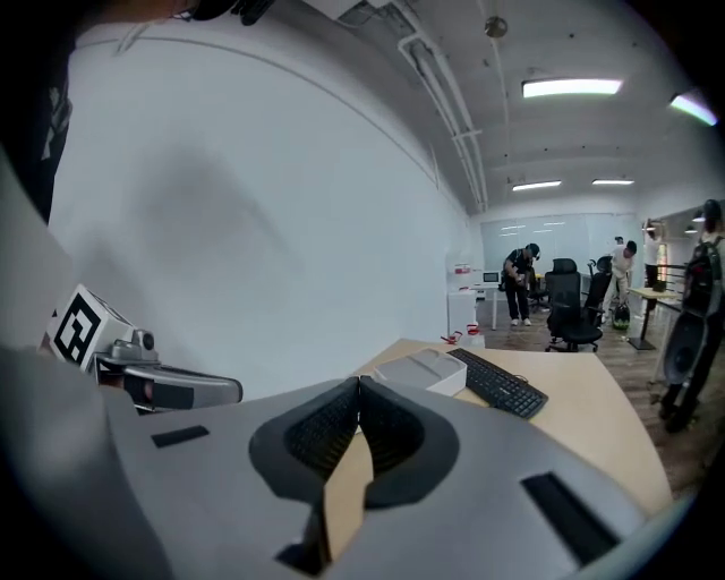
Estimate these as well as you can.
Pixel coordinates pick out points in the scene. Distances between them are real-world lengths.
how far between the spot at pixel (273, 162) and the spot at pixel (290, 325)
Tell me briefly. Approximately 0.51 metres.
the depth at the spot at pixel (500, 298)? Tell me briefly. Roughly 4.08 metres from the viewpoint.
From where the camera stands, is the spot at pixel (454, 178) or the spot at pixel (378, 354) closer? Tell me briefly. The closer one is the spot at pixel (378, 354).
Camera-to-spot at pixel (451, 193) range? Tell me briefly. 2.50 metres, roughly.
